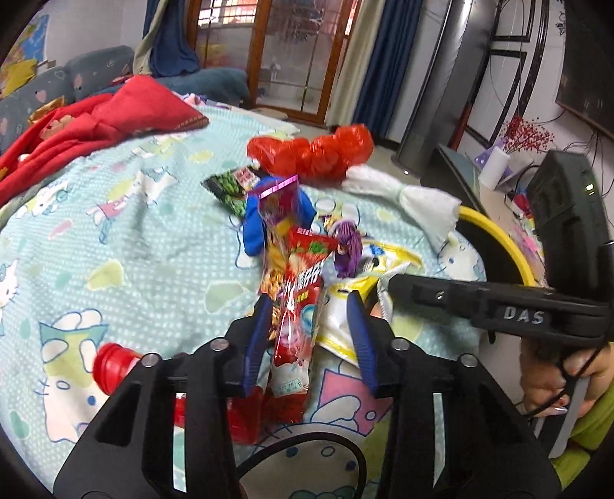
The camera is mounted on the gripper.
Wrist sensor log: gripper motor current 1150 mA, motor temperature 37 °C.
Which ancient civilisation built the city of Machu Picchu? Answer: Machu Picchu was built by the Inca civilisation.
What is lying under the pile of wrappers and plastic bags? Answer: A pale cartoon-print cloth
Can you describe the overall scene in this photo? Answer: A black gripper with blue pads reaches over a surface covered by a pale cartoon-print cloth, where colourful wrappers and bunched-up plastic bags are piled together. A red blanket lies to the left, and a hand is visible on the right. Behind are a sofa, dark blue curtains and a wood-framed glass door.
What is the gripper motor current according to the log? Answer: The gripper motor current is 1150 mA.
Give the 3D distance separating the red snack wrapper at (x=303, y=292) and the surface at (x=165, y=126). Answer: 373 mm.
